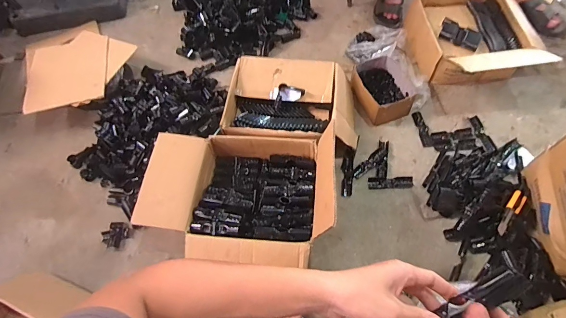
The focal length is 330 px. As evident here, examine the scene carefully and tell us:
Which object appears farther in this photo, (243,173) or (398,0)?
(398,0)

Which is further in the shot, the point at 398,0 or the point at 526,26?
the point at 398,0

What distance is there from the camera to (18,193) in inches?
40.21

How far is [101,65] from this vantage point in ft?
3.667

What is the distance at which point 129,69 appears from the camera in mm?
1214

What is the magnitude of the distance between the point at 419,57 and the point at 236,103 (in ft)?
2.219

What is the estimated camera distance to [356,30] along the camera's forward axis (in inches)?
51.32

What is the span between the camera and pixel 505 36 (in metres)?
1.168

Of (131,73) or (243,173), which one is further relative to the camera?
(131,73)

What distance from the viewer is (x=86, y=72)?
44.26 inches

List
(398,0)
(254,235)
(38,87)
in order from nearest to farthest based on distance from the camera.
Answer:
1. (254,235)
2. (38,87)
3. (398,0)

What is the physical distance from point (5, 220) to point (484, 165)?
1.405m

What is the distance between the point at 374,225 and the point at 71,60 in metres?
1.123

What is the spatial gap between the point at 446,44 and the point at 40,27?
5.041ft

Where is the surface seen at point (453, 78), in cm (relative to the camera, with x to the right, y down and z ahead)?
(58.2, -27.5, 113.3)

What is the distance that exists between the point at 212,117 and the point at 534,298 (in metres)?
0.975

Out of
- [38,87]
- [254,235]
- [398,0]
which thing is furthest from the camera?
[398,0]

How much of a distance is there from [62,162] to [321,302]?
104.2cm

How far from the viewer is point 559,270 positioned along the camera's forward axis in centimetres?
81.7

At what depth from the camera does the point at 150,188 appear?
84.6 cm

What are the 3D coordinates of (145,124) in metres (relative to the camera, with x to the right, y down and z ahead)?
(-0.428, -0.107, 1.034)

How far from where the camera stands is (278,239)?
0.791m

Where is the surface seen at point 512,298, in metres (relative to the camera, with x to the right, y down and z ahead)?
(0.557, 0.338, 0.805)
